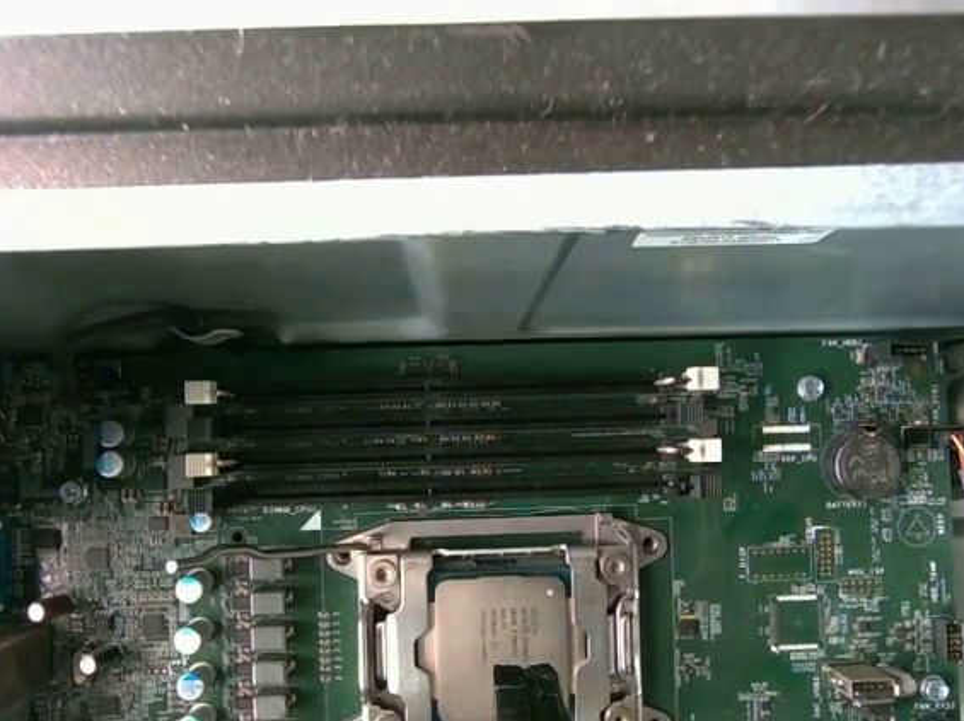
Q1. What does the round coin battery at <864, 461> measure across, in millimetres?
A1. Approx. 24 mm.

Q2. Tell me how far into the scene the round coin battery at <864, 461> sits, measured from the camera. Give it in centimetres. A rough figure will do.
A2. Approx. 21 cm.

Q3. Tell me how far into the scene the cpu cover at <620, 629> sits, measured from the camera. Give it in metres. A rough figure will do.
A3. Approx. 0.20 m.

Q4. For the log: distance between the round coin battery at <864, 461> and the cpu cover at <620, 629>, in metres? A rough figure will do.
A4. Approx. 0.09 m.

